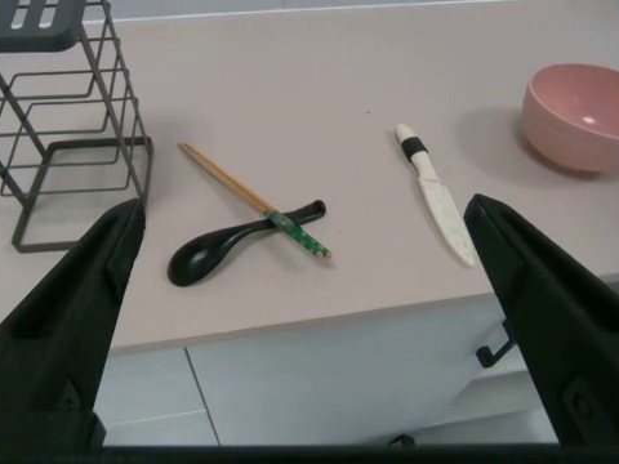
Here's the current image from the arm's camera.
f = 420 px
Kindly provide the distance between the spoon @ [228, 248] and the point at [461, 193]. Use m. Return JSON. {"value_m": 0.256}
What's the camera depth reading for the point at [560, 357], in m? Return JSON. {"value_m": 0.089}
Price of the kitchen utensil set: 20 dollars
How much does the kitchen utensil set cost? The kitchen utensil set costs 20 dollars.
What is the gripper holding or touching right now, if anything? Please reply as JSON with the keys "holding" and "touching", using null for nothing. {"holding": null, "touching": null}
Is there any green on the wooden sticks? Yes, at one end.
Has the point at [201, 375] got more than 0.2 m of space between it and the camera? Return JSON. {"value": true}
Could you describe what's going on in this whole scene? A pale tabletop holds a black spoon with chopsticks lying across its handle, a white knife-like utensil with a black band, and a pink bowl at the right. A dark wire rack stands at the left. Two black gripper fingers reach in from the lower corners, with a pale floor visible below the table edge.
